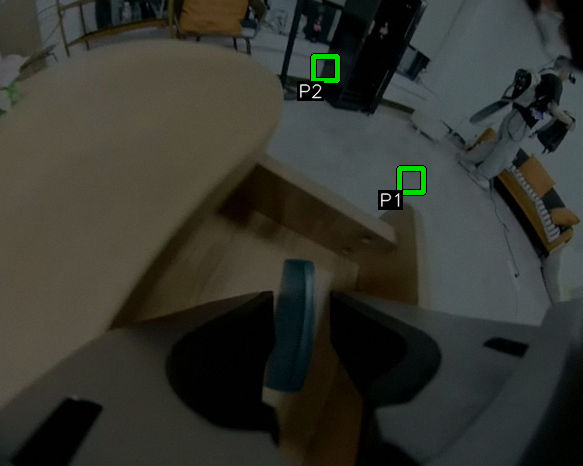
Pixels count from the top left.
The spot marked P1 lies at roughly 0.99 m from the camera.
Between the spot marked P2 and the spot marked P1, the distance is 1.15 m.
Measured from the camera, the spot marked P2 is 1.13 m away.
